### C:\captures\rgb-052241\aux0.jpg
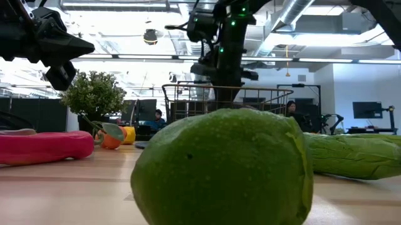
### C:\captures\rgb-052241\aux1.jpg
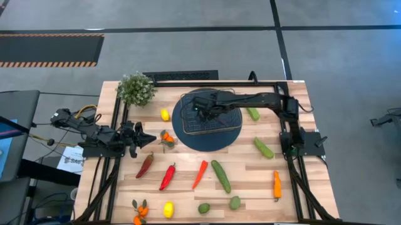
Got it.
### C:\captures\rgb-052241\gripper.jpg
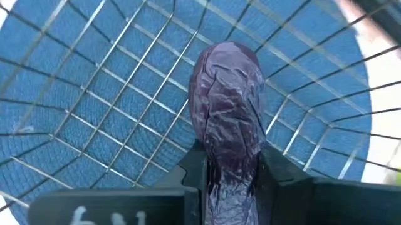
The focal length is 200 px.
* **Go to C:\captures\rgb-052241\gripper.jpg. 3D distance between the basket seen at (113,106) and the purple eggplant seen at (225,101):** 144 mm
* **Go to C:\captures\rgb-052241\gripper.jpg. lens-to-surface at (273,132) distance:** 212 mm
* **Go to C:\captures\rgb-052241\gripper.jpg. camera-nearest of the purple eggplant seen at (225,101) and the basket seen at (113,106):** the purple eggplant
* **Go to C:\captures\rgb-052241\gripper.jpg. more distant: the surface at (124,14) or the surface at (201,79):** the surface at (124,14)
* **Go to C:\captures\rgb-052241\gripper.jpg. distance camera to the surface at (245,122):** 85 mm
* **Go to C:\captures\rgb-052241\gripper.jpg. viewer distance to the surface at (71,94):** 189 mm
